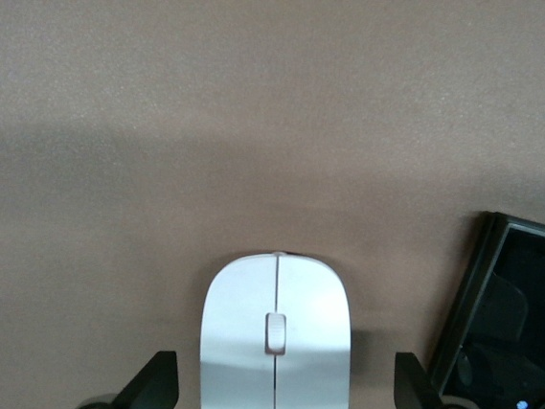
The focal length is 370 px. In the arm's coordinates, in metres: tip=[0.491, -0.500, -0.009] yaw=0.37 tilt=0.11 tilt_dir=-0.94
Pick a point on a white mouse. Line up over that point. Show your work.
White mouse: at (275, 359)
Going straight down, the gripper lands at: (286, 374)
Error right in the image: about -0.002 m
Error up in the image: about 0.022 m
Image right, in the arm's axes = (cos(yaw), sin(yaw)) = (cos(0.37), sin(0.37)) = (0.932, 0.362)
Image up, in the arm's axes = (-sin(yaw), cos(yaw)) = (-0.362, 0.932)
Move = error right * image right + error up * image up = -0.002 * (0.932, 0.362) + 0.022 * (-0.362, 0.932) = (-0.010, 0.020) m
Goal = tip + move = (0.491, -0.500) + (-0.010, 0.020) = (0.481, -0.480) m
Distance to move = sqrt((-0.010)^2 + 0.020^2) = 0.022 m
Lined up before moving (within 0.02 m)? 0.022 >= 0.02, so no
